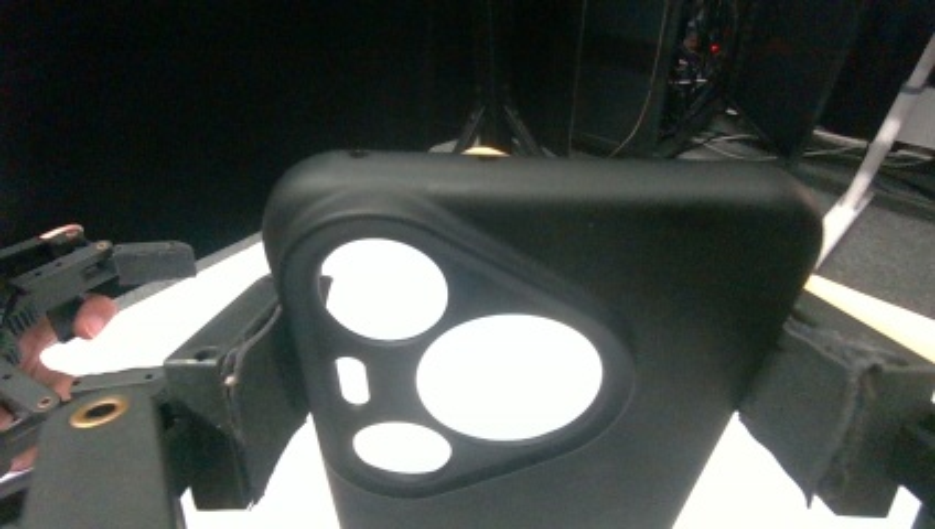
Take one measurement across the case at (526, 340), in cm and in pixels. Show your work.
Actual size: about 7.4 cm
Edge pixels: (292, 340), (772, 340)
Apparent size = 772 - 292 = 480 px
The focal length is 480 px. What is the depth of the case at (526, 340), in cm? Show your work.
Distance = focal length * actual size / apparent size = 480 * 7.4 / 480 = 7.4 cm
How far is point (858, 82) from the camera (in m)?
1.627
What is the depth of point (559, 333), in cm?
7.2
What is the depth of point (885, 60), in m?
1.542
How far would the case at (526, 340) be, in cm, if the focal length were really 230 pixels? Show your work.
Distance = focal length * actual size / apparent size = 230 * 7.4 / 480 = 3.5 cm
